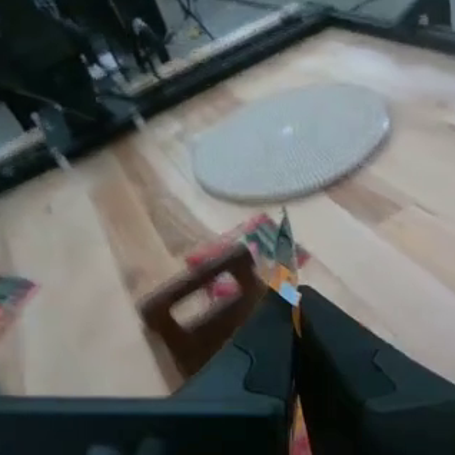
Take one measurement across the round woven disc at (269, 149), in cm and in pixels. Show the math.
Physical span ≈ 18.7 cm
Edge pixels: (194, 168), (388, 120)
Apparent span = sqrt((388 - 194)^2 + (168 - 120)^2) = 200 px
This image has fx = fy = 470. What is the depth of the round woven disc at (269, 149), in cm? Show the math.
Depth = focal length * physical span / apparent span = 470 * 18.7 / 200 = 43.9 cm
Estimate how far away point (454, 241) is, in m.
0.300
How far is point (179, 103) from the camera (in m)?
0.617
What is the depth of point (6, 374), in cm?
33.2
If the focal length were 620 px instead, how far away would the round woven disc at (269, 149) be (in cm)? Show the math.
Depth = focal length * physical span / apparent span = 620 * 18.7 / 200 = 58.0 cm
